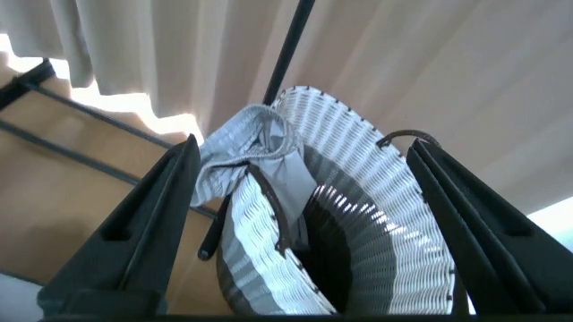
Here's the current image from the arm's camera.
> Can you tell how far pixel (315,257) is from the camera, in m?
0.85 metres.
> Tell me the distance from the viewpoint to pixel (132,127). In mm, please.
859 millimetres.
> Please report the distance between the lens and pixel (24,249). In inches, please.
25 inches.
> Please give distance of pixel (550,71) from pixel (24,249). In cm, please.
118 centimetres.
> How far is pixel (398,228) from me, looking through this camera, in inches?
23 inches.
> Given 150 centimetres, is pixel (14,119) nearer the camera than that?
Yes.
